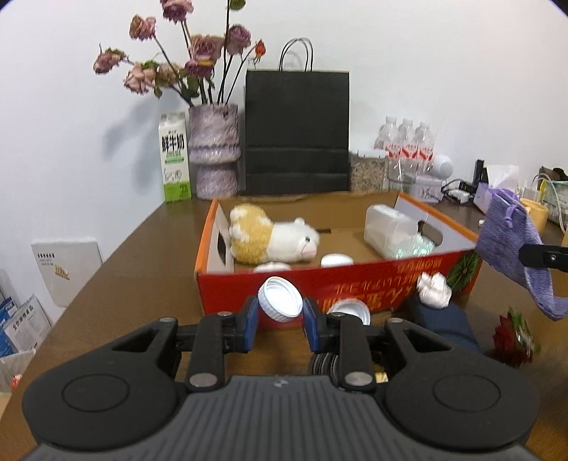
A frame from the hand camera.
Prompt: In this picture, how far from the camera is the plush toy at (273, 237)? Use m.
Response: 0.345 m.

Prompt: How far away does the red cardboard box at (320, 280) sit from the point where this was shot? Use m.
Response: 0.226 m.

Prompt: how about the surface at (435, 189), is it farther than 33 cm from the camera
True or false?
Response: True.

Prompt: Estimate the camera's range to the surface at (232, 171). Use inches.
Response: 26.0 in.

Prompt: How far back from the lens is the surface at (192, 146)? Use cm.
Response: 60.8 cm.

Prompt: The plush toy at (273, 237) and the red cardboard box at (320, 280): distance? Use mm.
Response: 132 mm.

